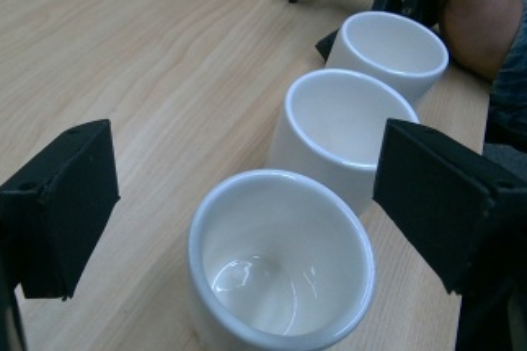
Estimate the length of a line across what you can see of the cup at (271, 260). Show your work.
Real size: about 6.2 cm
Endpoints: (188, 260), (372, 260)
Apparent size = 372 - 188 = 184 px
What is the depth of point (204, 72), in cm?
27.7
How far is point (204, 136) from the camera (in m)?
0.237
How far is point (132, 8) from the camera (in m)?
0.322
